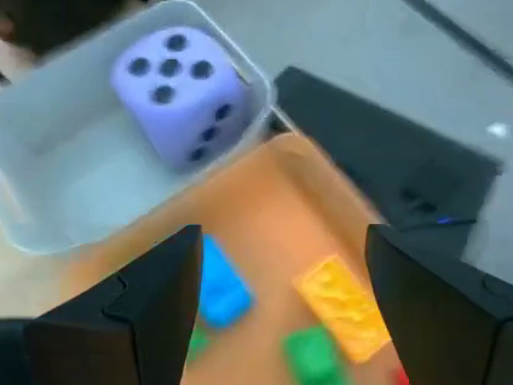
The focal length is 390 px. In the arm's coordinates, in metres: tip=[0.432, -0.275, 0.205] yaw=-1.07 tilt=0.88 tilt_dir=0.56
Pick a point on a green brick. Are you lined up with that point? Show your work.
Green brick: pixel (310, 348)
Where the gripper would land if lowered straight down: (278, 334)
Offset right in the picture ≈ 0.019 m
Offset up in the picture ≈ -0.011 m
Picture right, in the arm's axes = (cos(yaw), sin(yaw)) = (cos(-1.07), sin(-1.07)) = (0.480, -0.877)
Picture up, in the arm's axes = (-sin(yaw), cos(yaw)) = (0.877, 0.480)
Move = offset right × picture right + offset up × picture up = 0.019 × (0.480, -0.877) + (-0.011) × (0.877, 0.480) = (-0.001, -0.022) m
New position = tip + move = (0.432, -0.275) + (-0.001, -0.022) = (0.431, -0.297) m
Distance to move = √((-0.001)² + (-0.022)²) = 0.022 m
Lined up (within 0.02 m)? 0.022 ≥ 0.02, so no
